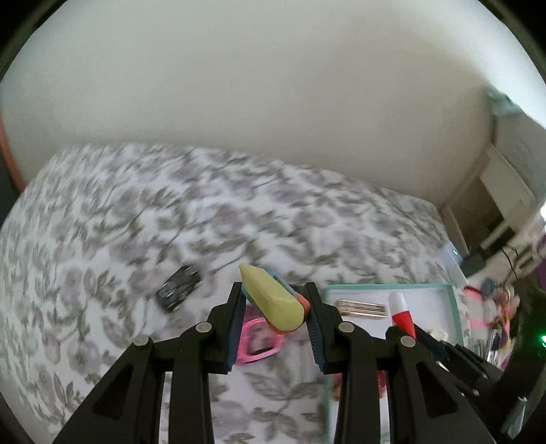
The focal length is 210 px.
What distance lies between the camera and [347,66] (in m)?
0.303

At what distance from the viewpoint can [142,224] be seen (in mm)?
305

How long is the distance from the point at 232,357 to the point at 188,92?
1.634 ft

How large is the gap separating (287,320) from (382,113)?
481 mm

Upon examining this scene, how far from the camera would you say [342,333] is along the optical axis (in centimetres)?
7.5

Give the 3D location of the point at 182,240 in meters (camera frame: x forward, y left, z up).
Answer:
(0.301, 0.137, -0.009)

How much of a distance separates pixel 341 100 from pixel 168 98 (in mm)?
392

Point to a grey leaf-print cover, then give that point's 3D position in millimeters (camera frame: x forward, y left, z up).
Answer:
(239, 212), at (346, 55, 38)

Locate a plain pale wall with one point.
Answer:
(256,85)

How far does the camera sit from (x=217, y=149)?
45.0 cm

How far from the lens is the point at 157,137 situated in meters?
0.445

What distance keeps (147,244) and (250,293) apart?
25.7 centimetres

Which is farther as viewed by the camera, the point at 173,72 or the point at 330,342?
the point at 173,72

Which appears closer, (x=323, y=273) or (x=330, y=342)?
(x=330, y=342)

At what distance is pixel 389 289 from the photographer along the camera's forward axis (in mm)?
289

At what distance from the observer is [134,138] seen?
44.2cm

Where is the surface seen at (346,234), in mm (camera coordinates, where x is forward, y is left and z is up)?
(352, -129, 0)

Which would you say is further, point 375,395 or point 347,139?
point 347,139

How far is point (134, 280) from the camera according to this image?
25.0 cm
